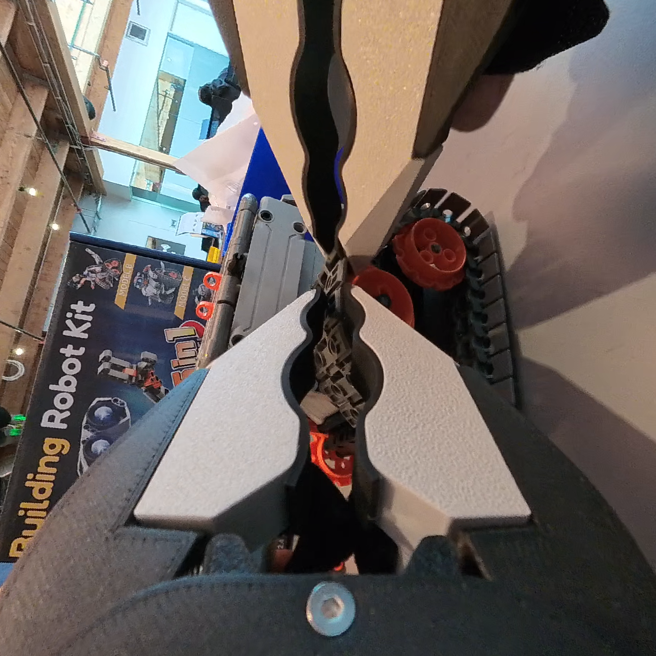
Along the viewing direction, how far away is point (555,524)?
I'd estimate 6.1 centimeters.

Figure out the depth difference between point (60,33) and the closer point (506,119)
Just about 454.3 centimeters.

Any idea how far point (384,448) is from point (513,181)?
They're about 16.2 centimeters apart.

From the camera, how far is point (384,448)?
Close to 7.4 centimeters.

